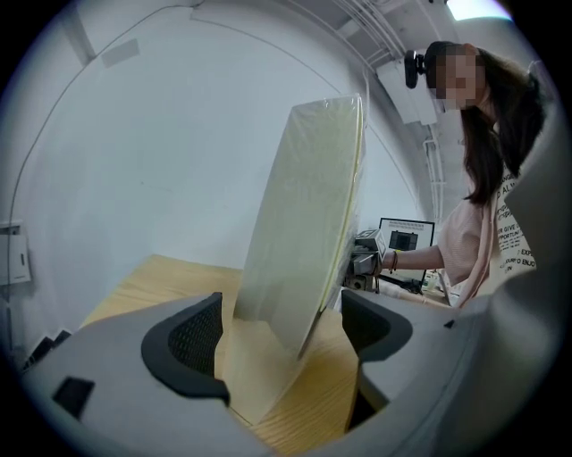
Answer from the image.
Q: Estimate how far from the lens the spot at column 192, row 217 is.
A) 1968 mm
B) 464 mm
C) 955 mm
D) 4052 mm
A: B
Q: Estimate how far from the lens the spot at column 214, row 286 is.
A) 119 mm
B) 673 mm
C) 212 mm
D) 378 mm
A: D
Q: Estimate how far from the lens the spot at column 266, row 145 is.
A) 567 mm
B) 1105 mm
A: A
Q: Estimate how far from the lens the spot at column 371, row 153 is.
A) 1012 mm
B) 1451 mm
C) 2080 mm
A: A
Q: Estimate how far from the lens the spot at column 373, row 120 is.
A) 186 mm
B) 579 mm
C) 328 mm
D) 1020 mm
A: D
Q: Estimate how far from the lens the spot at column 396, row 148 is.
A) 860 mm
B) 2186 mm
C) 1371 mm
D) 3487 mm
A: C
